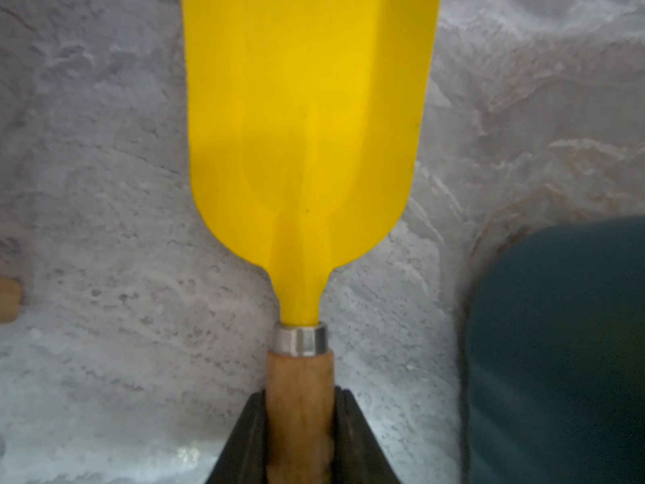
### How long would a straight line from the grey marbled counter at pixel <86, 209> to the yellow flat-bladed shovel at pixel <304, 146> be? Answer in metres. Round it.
0.07

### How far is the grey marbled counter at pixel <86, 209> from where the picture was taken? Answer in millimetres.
76

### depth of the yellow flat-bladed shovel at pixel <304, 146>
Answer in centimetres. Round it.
8

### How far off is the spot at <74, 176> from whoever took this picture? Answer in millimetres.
75

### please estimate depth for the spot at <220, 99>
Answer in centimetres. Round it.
8

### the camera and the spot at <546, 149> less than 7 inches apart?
yes

